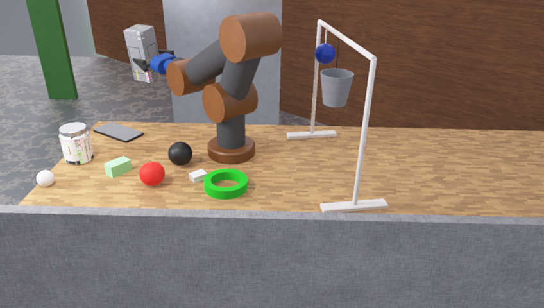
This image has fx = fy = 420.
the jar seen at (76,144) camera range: 1125 mm.
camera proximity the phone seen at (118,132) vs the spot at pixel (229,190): The spot at pixel (229,190).
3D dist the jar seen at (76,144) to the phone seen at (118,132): 216 mm.
